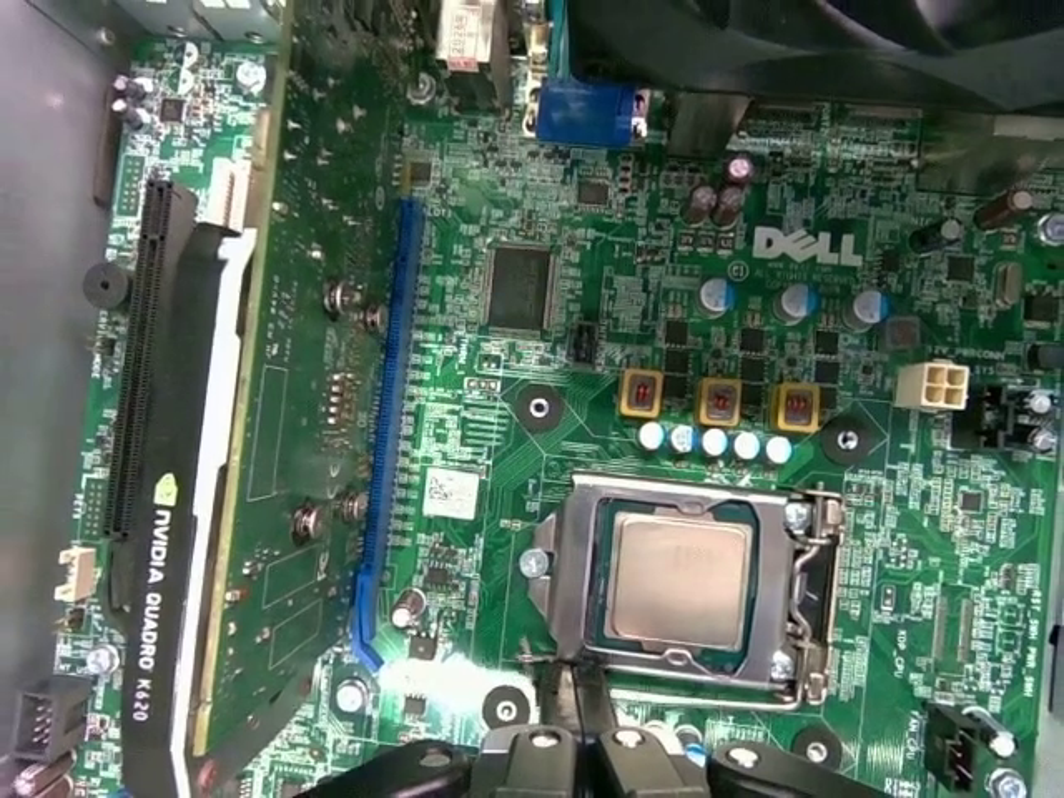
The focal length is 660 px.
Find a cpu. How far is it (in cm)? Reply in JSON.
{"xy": [679, 577], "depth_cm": 15.6}
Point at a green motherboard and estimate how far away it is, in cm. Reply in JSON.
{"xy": [547, 216], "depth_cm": 16.6}
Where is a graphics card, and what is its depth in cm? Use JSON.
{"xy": [183, 499], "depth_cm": 9.7}
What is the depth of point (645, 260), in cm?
16.3
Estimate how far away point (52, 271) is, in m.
0.165
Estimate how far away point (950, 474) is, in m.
0.157
